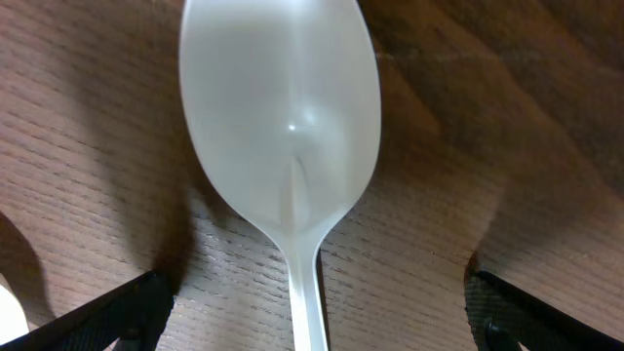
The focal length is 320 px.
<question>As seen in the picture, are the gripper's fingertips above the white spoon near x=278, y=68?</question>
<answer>no</answer>
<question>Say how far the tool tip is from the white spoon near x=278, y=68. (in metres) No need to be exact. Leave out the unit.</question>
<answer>0.06</answer>
